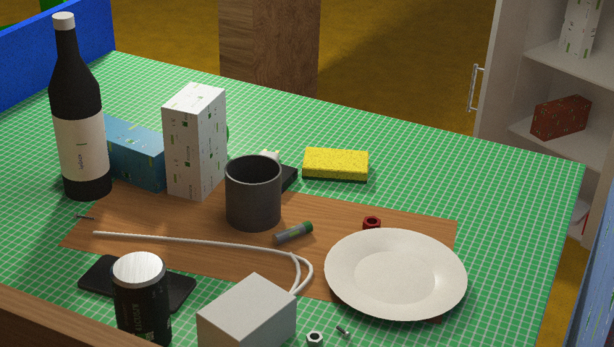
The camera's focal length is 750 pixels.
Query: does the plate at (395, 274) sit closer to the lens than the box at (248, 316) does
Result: No.
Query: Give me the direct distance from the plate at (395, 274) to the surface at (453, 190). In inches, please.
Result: 10.2 inches.
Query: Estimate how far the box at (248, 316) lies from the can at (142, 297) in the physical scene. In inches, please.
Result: 5.1 inches.
